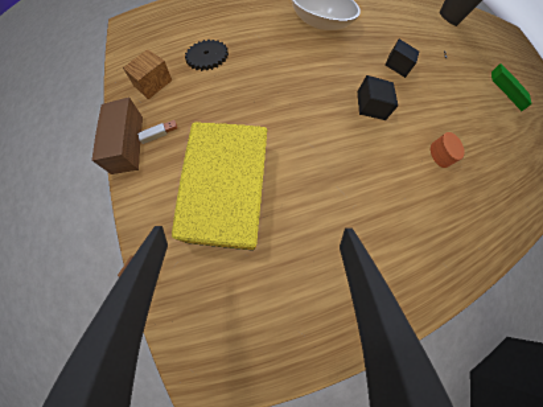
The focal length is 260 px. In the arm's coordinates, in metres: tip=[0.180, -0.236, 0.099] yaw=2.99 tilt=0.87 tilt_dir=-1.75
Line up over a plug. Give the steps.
Plug: pixel (157, 131)
Where the gripper would land if lowered straight down: (252, 246)
Error right in the image ≈ -0.094 m
Error up in the image ≈ 0.110 m
Image right, in the arm's axes = (cos(yaw), sin(yaw)) = (cos(2.99), sin(2.99)) = (-0.989, 0.151)
Image up, in the arm's axes = (-sin(yaw), cos(yaw)) = (-0.151, -0.989)
Move = error right × image right + error up × image up = -0.094 × (-0.989, 0.151) + 0.110 × (-0.151, -0.989) = (0.076, -0.123) m
Goal = tip + move = (0.180, -0.236) + (0.076, -0.123) = (0.256, -0.359) m
Length of the move = √(0.076² + (-0.123)²) = 0.145 m
Lined up before the move (within 0.02 m)? 0.145 ≥ 0.02, so no
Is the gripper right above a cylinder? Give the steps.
Cylinder: pixel (447, 149)
Where the gripper would land if lowered straight down: (252, 246)
Error right in the image ≈ 0.205 m
Error up in the image ≈ 0.099 m
Image right, in the arm's axes = (cos(yaw), sin(yaw)) = (cos(2.99), sin(2.99)) = (-0.989, 0.151)
Image up, in the arm's axes = (-sin(yaw), cos(yaw)) = (-0.151, -0.989)
Move = error right × image right + error up × image up = 0.205 × (-0.989, 0.151) + 0.099 × (-0.151, -0.989) = (-0.218, -0.067) m
Goal = tip + move = (0.180, -0.236) + (-0.218, -0.067) = (-0.038, -0.303) m
Length of the move = √((-0.218)² + (-0.067)²) = 0.228 m
Lined up (within 0.02 m)? 0.228 ≥ 0.02, so no
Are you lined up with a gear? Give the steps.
Gear: pixel (206, 54)
Where the gripper would land if lowered straight down: (252, 246)
Error right in the image ≈ -0.056 m
Error up in the image ≈ 0.217 m
Image right, in the arm's axes = (cos(yaw), sin(yaw)) = (cos(2.99), sin(2.99)) = (-0.989, 0.151)
Image up, in the arm's axes = (-sin(yaw), cos(yaw)) = (-0.151, -0.989)
Move = error right × image right + error up × image up = -0.056 × (-0.989, 0.151) + 0.217 × (-0.151, -0.989) = (0.023, -0.223) m
Goal = tip + move = (0.180, -0.236) + (0.023, -0.223) = (0.203, -0.459) m
Length of the move = √(0.023² + (-0.223)²) = 0.224 m
Lined up (within 0.02 m)? 0.224 ≥ 0.02, so no
